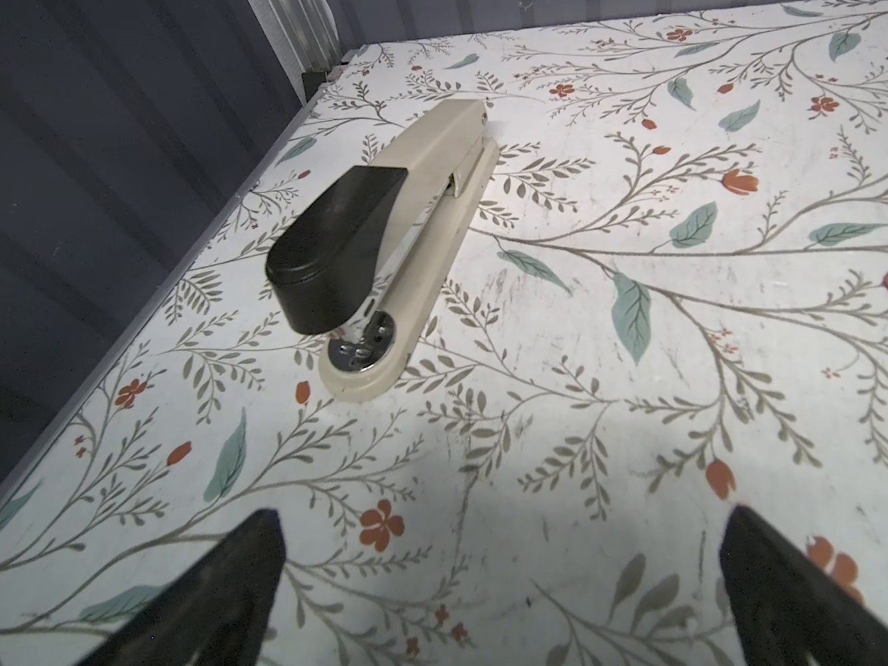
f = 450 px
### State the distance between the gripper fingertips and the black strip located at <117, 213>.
0.321 m

